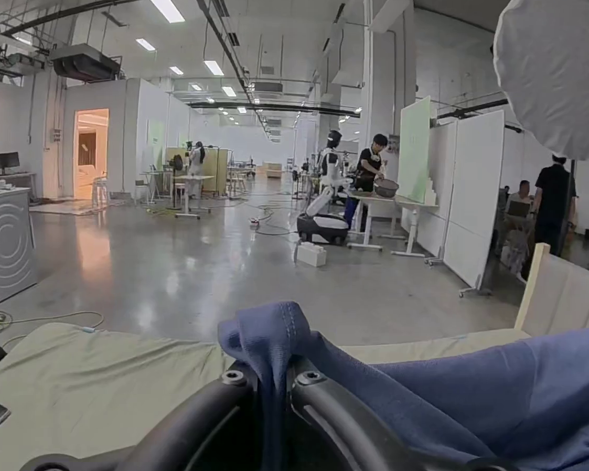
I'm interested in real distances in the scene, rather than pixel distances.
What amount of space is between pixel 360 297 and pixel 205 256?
1798 millimetres

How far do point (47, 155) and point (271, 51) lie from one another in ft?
20.227

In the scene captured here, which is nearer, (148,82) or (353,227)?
(353,227)

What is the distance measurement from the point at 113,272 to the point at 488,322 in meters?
3.420

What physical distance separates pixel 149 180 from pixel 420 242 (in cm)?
559.1

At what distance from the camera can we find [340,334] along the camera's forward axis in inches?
76.49

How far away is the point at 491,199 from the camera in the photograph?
2.436 meters

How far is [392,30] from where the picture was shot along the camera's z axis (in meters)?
5.157

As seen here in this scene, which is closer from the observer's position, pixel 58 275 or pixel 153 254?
pixel 58 275

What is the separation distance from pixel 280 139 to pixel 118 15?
496.3 cm

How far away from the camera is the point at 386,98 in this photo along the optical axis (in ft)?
17.885

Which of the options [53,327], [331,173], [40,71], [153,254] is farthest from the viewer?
[40,71]

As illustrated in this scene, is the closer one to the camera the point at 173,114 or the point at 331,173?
the point at 331,173

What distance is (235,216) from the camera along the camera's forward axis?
5.461 m

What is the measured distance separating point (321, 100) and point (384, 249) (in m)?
4.428

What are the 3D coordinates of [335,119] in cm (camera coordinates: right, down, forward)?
(100.1, -273.6, 673.4)

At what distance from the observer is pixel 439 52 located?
5.910 metres

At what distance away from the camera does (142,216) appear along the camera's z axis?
505.5 cm

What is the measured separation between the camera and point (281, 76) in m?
7.394

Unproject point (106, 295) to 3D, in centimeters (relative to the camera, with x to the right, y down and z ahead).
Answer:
(-152.3, 50.2, 208.6)

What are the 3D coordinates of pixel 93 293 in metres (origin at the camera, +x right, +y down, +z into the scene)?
(-1.658, 0.500, 2.077)

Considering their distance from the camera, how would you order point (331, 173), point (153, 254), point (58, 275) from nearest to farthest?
1. point (58, 275)
2. point (153, 254)
3. point (331, 173)

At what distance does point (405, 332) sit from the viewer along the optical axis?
6.513 ft
